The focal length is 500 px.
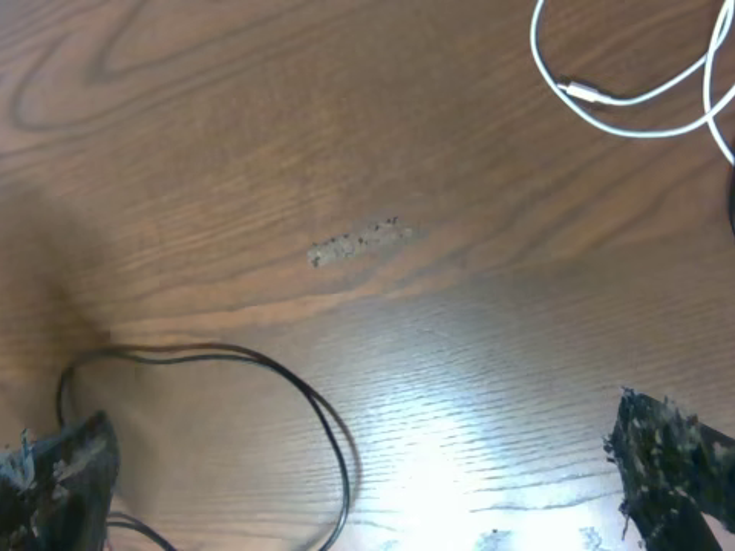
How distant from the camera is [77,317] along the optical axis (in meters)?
0.455

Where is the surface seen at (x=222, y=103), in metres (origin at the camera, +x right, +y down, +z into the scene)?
(-0.112, -0.133, 0.378)

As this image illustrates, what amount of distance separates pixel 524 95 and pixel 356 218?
136 mm

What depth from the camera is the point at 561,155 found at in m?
0.312

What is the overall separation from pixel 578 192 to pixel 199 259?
286mm

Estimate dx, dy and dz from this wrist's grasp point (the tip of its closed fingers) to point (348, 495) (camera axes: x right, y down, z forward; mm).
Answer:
(-12, 139, 297)

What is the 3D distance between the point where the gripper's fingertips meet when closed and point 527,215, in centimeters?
26.2

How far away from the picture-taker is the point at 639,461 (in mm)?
88

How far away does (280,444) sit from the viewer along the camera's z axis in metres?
0.405

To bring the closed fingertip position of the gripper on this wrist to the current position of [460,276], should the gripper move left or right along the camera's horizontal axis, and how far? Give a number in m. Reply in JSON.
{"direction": "right", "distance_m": 0.066}

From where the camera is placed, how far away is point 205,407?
16.65 inches

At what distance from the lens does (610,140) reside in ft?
0.993

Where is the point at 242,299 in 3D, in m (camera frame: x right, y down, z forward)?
(-0.100, 0.019, 0.396)

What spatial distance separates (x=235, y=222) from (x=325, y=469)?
8.21 inches

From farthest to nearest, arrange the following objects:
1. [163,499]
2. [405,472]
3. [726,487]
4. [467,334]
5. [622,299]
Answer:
1. [163,499]
2. [405,472]
3. [467,334]
4. [622,299]
5. [726,487]

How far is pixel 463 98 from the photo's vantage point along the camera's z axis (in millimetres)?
325

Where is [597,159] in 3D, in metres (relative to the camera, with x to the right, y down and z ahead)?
(0.140, -0.071, 0.306)

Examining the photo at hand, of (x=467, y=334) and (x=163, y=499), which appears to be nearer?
(x=467, y=334)

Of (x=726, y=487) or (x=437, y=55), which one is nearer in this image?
(x=726, y=487)

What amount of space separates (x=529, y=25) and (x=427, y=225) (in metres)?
0.138

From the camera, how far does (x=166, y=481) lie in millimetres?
449

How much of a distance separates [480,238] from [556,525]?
20.5 centimetres

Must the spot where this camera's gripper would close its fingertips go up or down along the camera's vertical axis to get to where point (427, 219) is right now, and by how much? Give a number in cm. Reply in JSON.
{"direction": "up", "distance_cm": 7.3}

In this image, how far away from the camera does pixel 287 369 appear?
0.393m

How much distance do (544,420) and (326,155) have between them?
237 millimetres

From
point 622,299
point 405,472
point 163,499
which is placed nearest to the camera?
point 622,299
